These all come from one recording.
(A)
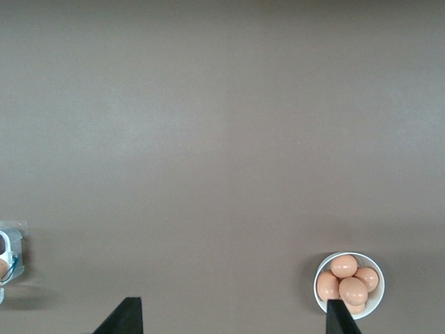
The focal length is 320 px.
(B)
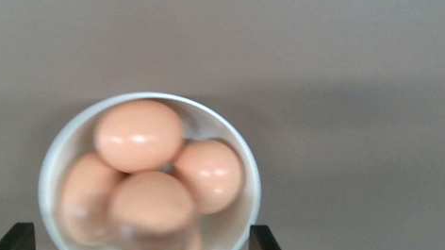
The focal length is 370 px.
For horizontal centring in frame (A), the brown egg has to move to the left.
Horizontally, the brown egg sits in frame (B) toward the left.
